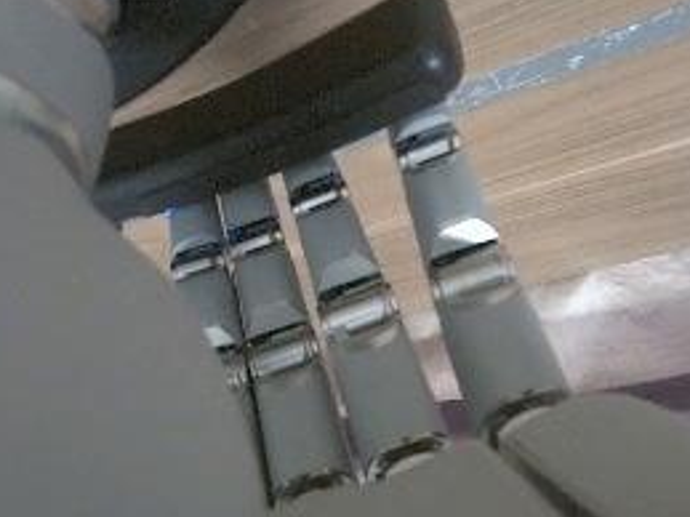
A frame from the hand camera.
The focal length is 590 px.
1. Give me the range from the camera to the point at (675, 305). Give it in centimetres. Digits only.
49.9
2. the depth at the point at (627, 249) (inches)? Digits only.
18.1
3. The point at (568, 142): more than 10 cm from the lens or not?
Yep.
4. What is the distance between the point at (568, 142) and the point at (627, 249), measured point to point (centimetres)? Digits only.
17.5
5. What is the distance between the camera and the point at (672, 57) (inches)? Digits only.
10.8
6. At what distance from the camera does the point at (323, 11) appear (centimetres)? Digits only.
21.7
